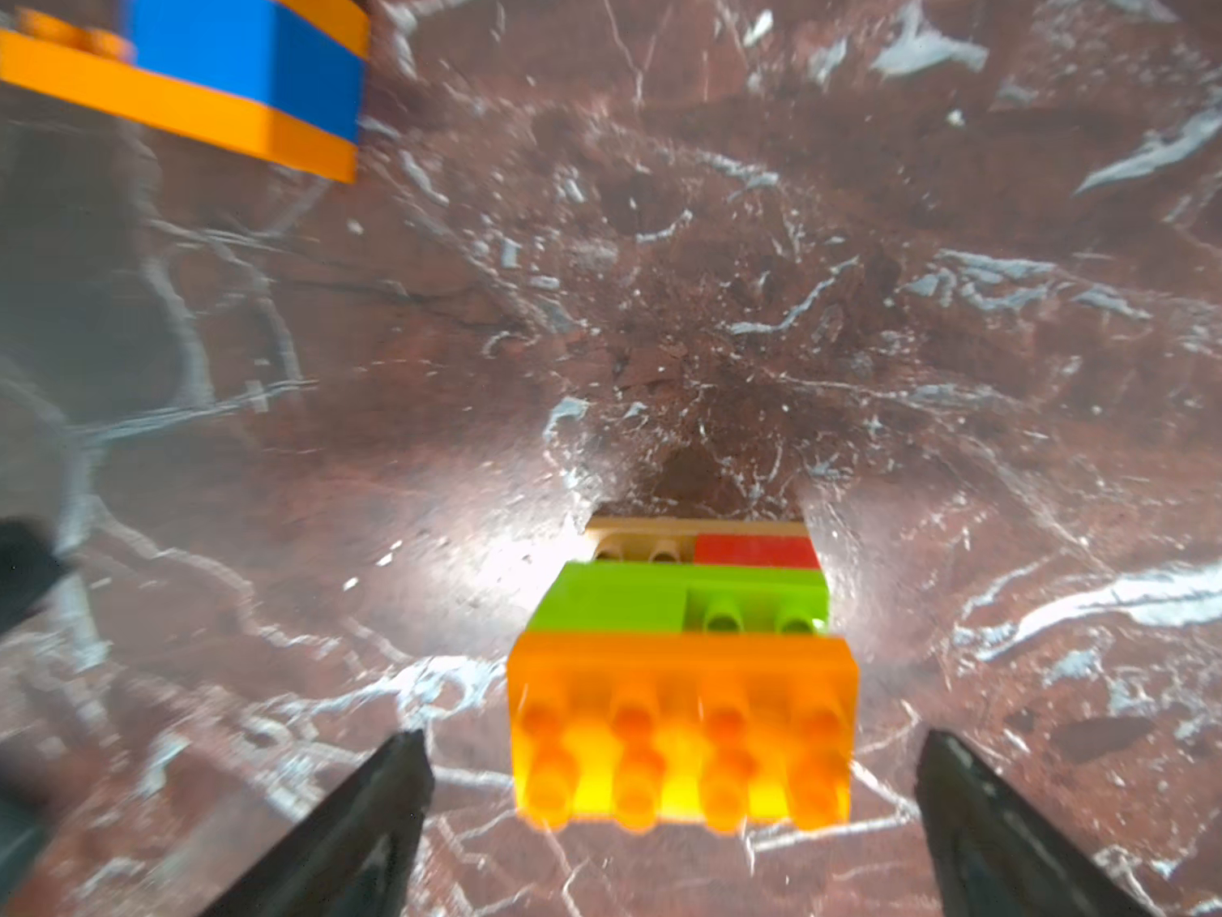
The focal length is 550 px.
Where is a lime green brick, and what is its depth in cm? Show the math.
Location: (604, 596)
Endpoints: (545, 595), (828, 599)
Size in the image = sqrt((828 - 545)^2 + (599 - 595)^2) = 283 px
Actual size ≈ 6.3 cm
Depth = focal length * actual size / size in the image = 550 * 6.3 / 283 = 12.2 cm
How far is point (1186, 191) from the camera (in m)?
0.133
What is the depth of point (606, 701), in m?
0.098
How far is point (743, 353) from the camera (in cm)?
15.1
